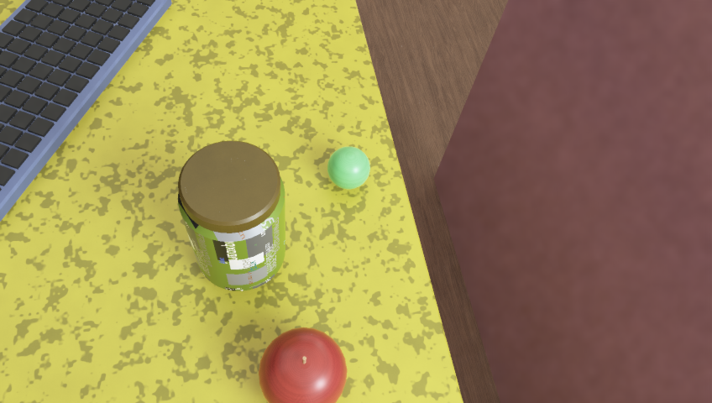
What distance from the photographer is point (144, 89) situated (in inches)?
22.44

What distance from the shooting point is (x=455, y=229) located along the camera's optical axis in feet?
4.15

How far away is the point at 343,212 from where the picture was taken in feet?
1.71

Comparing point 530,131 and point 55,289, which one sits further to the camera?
point 530,131

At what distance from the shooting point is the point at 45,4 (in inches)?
23.31

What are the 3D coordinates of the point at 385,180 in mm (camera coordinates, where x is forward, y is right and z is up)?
(545, 29, 20)

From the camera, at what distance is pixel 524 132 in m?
0.91

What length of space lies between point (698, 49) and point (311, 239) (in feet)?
1.37

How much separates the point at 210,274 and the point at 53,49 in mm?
303

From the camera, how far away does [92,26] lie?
582mm

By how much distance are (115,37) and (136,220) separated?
20.9 cm

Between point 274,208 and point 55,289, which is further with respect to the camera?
point 55,289

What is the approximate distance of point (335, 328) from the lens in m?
0.47

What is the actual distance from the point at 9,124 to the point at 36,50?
0.295 ft

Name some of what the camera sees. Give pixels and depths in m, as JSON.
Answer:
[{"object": "jar", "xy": [234, 213], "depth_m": 0.376}, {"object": "ball", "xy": [348, 167], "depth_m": 0.504}]

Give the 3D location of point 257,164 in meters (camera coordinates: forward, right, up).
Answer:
(0.397, -0.070, 0.026)

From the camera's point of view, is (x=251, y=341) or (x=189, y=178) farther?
(x=251, y=341)

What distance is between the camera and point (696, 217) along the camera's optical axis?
574mm
